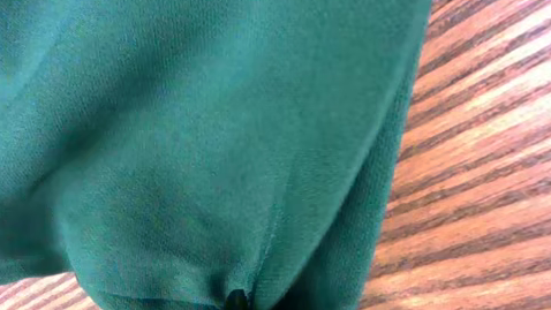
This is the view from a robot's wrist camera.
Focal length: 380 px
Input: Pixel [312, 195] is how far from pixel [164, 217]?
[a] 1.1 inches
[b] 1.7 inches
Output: [b]
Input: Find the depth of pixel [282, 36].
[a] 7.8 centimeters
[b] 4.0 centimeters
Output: [a]
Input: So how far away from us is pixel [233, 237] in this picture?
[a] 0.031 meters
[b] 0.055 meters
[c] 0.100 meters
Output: [c]
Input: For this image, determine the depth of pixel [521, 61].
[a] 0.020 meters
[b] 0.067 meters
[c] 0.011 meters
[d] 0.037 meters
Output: [b]
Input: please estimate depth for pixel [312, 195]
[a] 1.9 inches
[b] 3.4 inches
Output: [b]
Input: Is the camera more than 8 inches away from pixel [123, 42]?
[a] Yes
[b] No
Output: [b]
